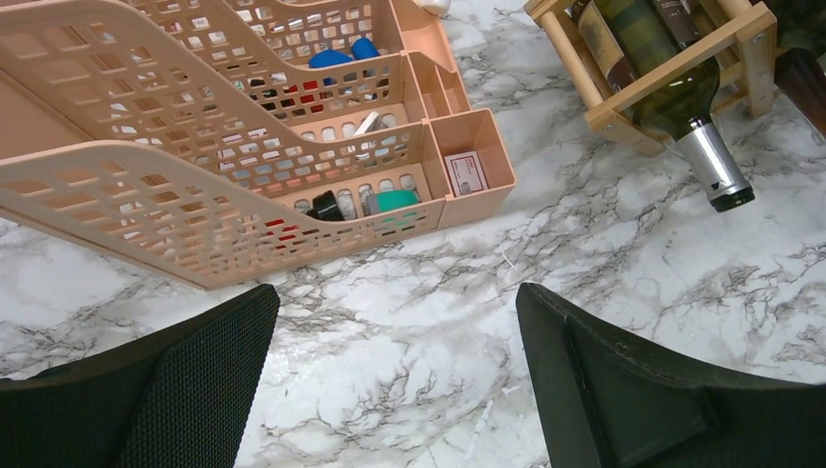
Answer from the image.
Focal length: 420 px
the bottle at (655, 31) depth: 33.1 centimetres.
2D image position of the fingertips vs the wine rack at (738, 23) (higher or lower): Lower.
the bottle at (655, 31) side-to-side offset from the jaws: 19.8 centimetres right.
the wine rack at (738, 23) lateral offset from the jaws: 22.0 centimetres right.
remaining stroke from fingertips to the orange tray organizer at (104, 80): 15.1 centimetres.
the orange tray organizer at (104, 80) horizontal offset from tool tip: 17.7 centimetres left.
